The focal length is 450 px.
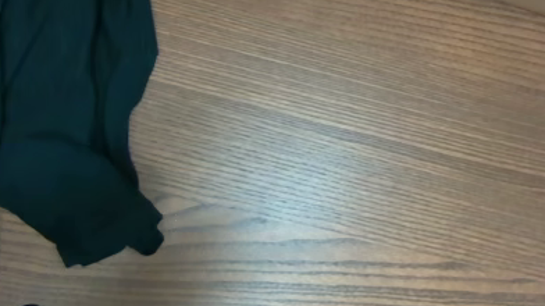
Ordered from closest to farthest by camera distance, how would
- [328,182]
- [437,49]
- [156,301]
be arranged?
[156,301], [328,182], [437,49]

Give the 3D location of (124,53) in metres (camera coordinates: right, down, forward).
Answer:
(-0.119, -0.080, 0.366)

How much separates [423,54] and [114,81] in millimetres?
275

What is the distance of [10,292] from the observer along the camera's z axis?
339mm

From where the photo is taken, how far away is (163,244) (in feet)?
1.19

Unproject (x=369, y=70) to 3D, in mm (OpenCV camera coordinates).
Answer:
(87, -75, 413)

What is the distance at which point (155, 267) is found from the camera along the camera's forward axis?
14.15 inches

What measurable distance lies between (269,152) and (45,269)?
0.20m

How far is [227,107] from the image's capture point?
387 mm

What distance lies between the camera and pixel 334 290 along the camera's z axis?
0.38 m

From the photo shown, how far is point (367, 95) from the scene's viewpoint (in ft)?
1.34

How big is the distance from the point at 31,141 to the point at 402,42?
327 millimetres

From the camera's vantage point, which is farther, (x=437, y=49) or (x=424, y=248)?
(x=437, y=49)

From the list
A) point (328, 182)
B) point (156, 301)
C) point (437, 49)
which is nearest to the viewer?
point (156, 301)

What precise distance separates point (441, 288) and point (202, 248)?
0.705ft

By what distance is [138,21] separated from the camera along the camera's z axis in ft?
1.23

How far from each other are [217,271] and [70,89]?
183mm

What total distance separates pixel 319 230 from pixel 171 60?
0.19 m

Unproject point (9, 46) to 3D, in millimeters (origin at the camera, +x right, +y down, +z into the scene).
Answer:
(-203, -82, 348)

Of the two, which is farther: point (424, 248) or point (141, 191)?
point (424, 248)

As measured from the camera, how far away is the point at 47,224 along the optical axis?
336 mm

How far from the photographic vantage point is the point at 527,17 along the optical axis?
1.469 feet

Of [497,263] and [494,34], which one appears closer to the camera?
[497,263]
